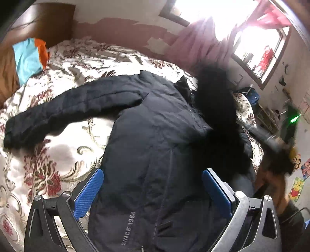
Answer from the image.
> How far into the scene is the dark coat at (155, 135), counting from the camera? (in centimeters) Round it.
21 cm.
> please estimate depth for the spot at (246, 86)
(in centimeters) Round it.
108 cm.
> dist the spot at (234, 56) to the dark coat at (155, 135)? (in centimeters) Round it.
142 cm.
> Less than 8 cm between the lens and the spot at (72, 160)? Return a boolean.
False
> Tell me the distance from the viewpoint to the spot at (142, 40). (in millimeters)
831 mm.
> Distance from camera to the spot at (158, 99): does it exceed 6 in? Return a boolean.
True
